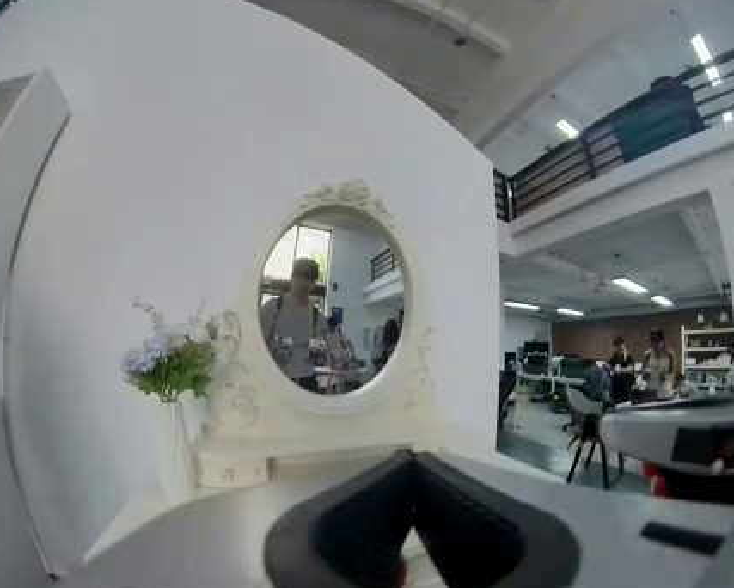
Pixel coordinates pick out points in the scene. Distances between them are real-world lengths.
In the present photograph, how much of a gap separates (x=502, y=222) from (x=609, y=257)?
5.259ft

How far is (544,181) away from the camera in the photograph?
2.45 meters

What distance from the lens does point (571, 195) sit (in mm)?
2004

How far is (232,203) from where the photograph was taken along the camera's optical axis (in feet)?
2.31

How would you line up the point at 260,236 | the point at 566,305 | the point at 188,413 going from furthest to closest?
the point at 566,305
the point at 260,236
the point at 188,413

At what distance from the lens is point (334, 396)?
730 millimetres

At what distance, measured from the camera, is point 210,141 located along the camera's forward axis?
0.70 metres

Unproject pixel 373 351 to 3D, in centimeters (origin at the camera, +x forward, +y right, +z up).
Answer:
(82.3, 2.0, -18.6)

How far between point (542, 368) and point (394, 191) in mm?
5032

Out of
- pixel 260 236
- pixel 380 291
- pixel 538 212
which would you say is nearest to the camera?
pixel 260 236

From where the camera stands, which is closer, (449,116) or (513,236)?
(513,236)

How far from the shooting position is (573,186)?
6.754 feet

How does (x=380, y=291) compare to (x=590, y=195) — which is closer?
(x=380, y=291)

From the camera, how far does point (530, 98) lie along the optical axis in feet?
8.00

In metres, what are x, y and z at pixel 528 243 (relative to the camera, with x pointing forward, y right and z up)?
(2.604, 1.828, 0.629)

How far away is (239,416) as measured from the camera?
0.62 m

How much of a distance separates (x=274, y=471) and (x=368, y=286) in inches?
24.10

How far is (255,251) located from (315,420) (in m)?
0.49

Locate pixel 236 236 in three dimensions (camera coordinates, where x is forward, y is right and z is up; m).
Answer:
(0.698, -0.362, 0.162)

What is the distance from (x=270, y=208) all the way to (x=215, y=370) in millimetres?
468

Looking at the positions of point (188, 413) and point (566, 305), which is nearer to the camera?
point (188, 413)

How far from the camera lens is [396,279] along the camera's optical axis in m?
0.89

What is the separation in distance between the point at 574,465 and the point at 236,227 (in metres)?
2.43
